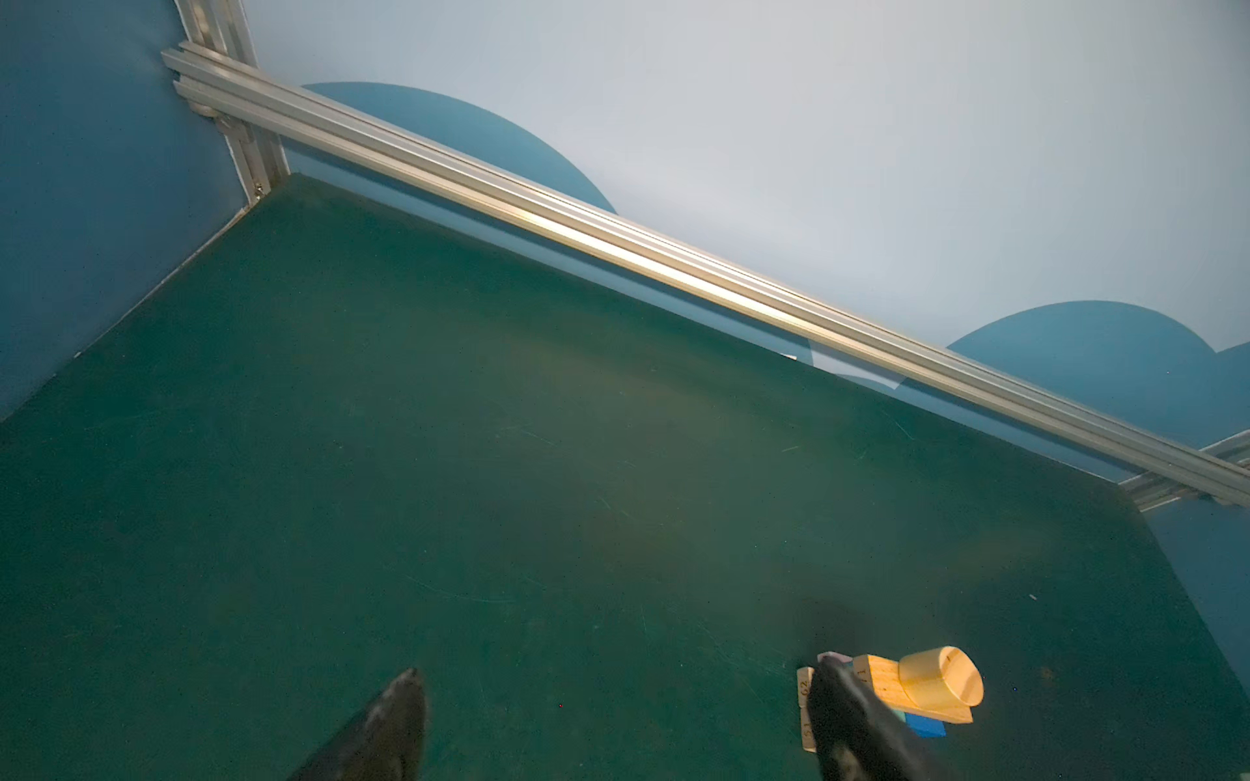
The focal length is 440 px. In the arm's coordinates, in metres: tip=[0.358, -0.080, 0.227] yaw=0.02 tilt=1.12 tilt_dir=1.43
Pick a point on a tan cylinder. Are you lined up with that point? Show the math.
Tan cylinder: at (939, 676)
Going straight down, the gripper lands at: (502, 736)
Offset right in the picture ≈ 0.240 m
Offset up in the picture ≈ 0.025 m
Picture right, in the arm's axes = (cos(yaw), sin(yaw)) = (cos(0.02), sin(0.02)) = (1.000, 0.020)
Picture up, in the arm's axes = (-sin(yaw), cos(yaw)) = (-0.020, 1.000)
Move = offset right * picture right + offset up * picture up = 0.240 * (1.000, 0.020) + 0.025 * (-0.020, 1.000) = (0.239, 0.030) m
New position = tip + move = (0.358, -0.080) + (0.239, 0.030) = (0.597, -0.050) m
Length of the move = sqrt(0.239^2 + 0.030^2) = 0.241 m
Lined up (within 0.02 m)? 0.241 >= 0.02, so no
